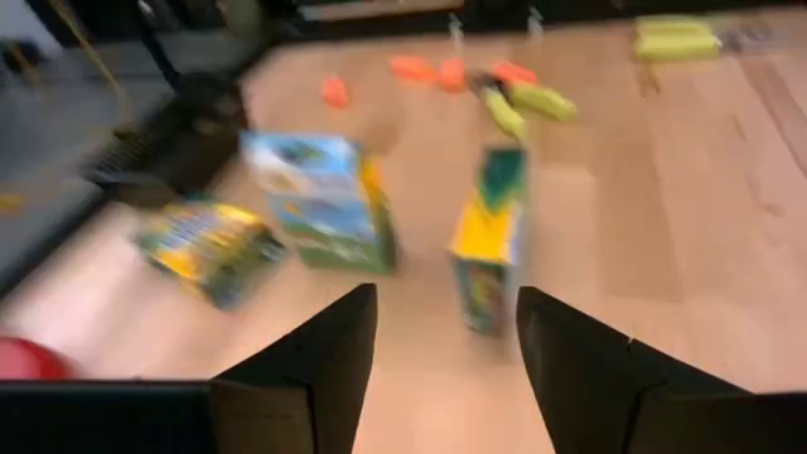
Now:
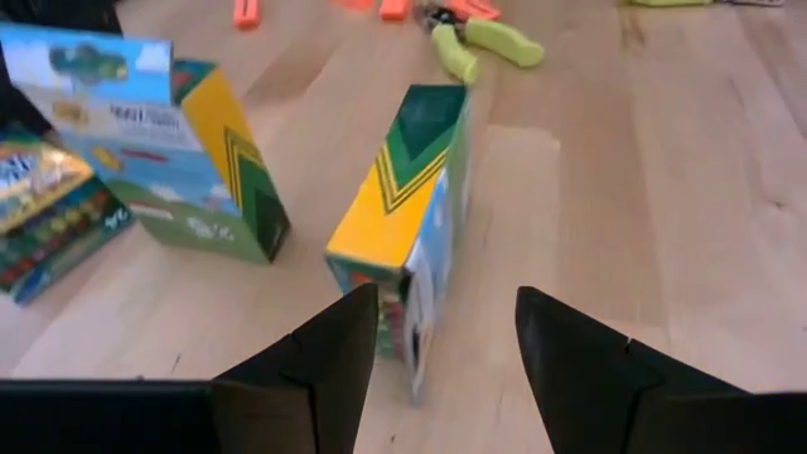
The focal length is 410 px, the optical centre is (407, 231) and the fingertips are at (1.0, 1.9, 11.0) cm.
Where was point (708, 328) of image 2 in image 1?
[717, 304]
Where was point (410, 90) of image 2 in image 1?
[485, 151]
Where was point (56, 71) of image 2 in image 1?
[282, 159]
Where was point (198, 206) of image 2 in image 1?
[351, 238]
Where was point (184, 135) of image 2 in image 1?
[354, 192]
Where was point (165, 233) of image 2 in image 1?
[318, 260]
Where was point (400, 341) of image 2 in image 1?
[498, 312]
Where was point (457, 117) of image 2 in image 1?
[522, 169]
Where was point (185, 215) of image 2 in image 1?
[336, 246]
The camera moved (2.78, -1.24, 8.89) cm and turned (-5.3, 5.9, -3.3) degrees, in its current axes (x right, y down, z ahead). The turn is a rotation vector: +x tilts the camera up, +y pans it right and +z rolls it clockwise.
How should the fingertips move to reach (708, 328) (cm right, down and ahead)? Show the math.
In image 1: (717, 304)
Lens distortion: small
With the camera's turn undone = (717, 304) rotated by (5.3, -5.9, 3.3) degrees = (649, 277)
Parallax in x = 649 - 708 = -59 px
Pixels from centre = 649 - 407 = 242 px
Depth = (focal length * move right - pixels from centre * move ahead) / parallax = (410 * 2.78 - 242 * 8.89) / (-59) = (1139.8 - 2151.38) / (-59) = -1011.58 / (-59) = 17.1 cm
Right of the camera ≈ 12.7 cm
Down from the camera ≈ 4.1 cm
Offset = (right, down, depth) - fingertips = (12.7, 4.1, 17.1) - (1.0, 1.9, 11.0) = (11.7, 2.2, 6.1) cm
Would closing now pinch that exact spot? no
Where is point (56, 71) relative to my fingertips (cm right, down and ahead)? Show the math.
In image 1: (282, 159)
Lens distortion: small
With the camera's turn undone = (282, 159) rotated by (5.3, -5.9, 3.3) degrees = (237, 107)
Parallax in x = 237 - 56 = 181 px
Pixels from centre = 237 - 407 = -170 px
Depth = (focal length * move right - pixels from centre * move ahead) / parallax = (410 * 2.78 - (-170) * 8.89) / 181 = (1139.8 - (-1511.3)) / 181 = 2651.1 / 181 = 14.6 cm
Right of the camera ≈ -12.7 cm
Down from the camera ≈ -5.8 cm
Offset = (right, down, depth) - fingertips = (-12.7, -5.8, 14.6) - (1.0, 1.9, 11.0) = (-13.7, -7.7, 3.6) cm
Would closing now pinch that exact spot? no
